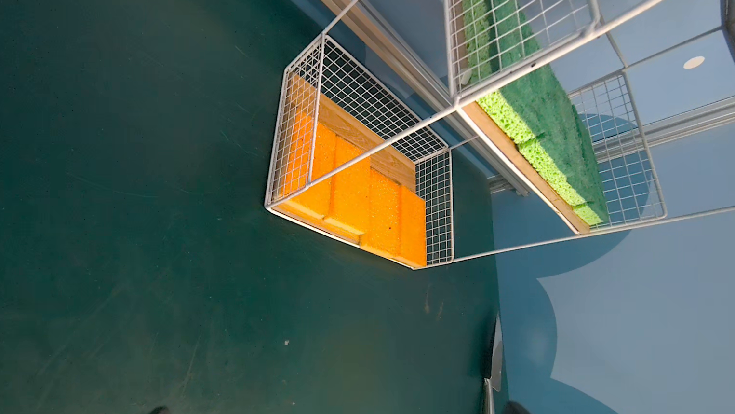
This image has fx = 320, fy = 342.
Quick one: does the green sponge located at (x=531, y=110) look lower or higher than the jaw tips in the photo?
higher
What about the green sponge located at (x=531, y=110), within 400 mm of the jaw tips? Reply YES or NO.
YES
